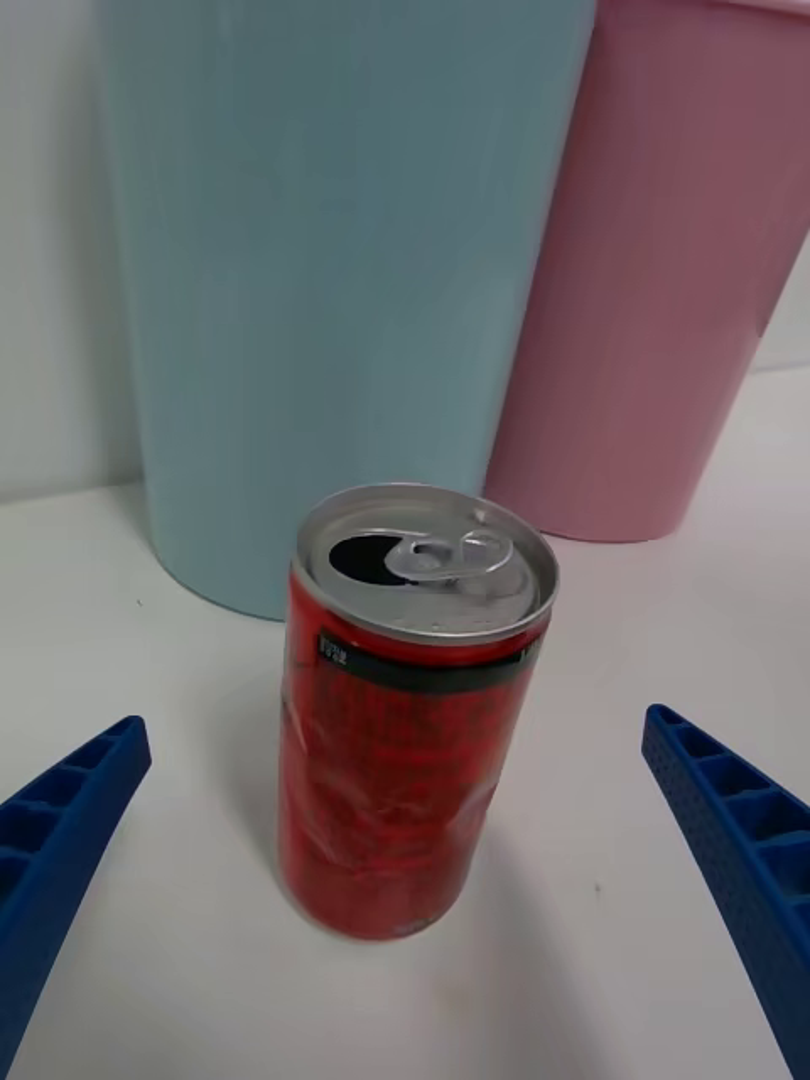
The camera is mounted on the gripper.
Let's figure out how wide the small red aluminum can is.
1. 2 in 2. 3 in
1

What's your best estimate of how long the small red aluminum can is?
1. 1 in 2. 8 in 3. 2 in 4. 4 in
4

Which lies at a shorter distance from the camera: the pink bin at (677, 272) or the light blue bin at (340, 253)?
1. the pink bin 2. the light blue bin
2

